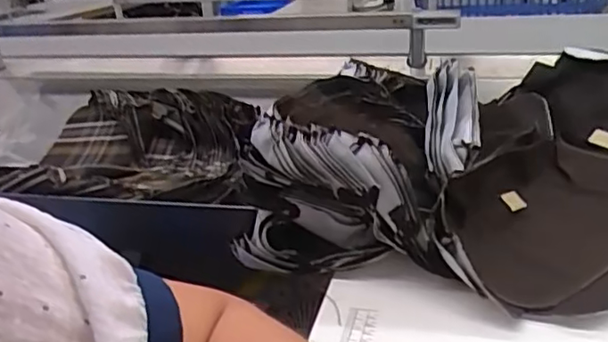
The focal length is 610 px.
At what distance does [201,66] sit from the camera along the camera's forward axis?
109.1 centimetres

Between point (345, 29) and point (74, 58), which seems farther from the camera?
point (74, 58)

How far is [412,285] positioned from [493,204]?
12.2 cm

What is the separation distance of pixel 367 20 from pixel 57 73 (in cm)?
55.8

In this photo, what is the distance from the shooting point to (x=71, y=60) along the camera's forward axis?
43.81 inches

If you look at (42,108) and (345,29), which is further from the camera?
(42,108)

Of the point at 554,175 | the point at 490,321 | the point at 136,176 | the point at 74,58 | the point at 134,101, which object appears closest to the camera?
the point at 490,321

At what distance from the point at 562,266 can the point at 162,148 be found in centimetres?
54.6

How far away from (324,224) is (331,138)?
3.12 inches

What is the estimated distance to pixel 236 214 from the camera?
2.168ft

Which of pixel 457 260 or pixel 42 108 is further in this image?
pixel 42 108

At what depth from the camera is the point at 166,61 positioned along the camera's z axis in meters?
1.079

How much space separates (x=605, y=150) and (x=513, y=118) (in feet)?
0.412

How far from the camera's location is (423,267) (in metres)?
0.501

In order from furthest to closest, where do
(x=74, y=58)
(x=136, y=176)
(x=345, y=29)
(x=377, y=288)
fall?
1. (x=74, y=58)
2. (x=345, y=29)
3. (x=136, y=176)
4. (x=377, y=288)

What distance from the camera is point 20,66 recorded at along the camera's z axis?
3.623ft

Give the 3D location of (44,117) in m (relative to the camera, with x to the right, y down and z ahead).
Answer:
(-0.484, -0.100, 1.136)

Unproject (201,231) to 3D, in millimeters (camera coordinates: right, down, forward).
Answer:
(-114, 67, 683)

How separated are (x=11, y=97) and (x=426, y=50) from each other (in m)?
0.736

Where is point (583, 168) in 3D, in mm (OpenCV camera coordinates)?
(287, -2, 627)

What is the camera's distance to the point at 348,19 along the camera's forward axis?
986 mm

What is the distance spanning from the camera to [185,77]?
3.507 feet

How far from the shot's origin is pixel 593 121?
2.209ft
